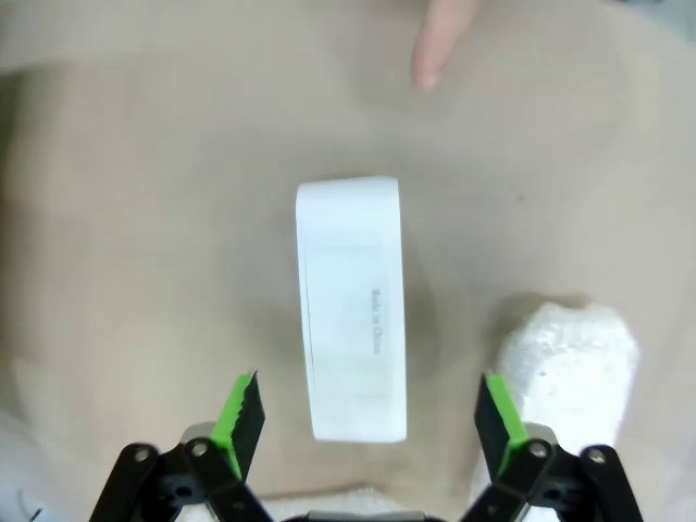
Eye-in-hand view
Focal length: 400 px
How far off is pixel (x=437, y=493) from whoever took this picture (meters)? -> That's 0.258 m.
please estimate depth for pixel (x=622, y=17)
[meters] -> Maybe 0.188 m.
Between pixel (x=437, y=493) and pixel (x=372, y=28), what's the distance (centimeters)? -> About 33.0 cm, straight-line.
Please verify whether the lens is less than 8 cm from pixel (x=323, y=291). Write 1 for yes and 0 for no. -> 0
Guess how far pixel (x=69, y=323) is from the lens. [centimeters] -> About 30.5 cm.
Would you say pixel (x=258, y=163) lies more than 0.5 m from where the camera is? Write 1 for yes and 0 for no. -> 0
